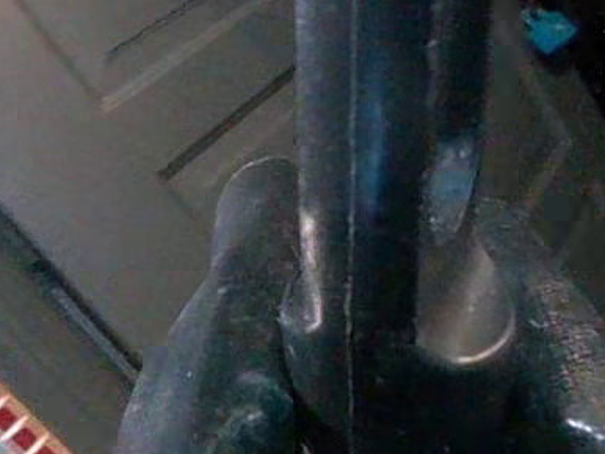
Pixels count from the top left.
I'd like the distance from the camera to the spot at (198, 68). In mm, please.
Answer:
603 millimetres.
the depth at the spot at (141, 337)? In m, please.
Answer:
Roughly 0.544 metres.
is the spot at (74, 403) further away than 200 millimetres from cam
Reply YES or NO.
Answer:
YES
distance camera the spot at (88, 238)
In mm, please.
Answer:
Somewhere near 534 millimetres.
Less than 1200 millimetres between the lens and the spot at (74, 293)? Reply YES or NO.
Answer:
YES
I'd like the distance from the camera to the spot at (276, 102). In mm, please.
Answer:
Looks like 650 millimetres.
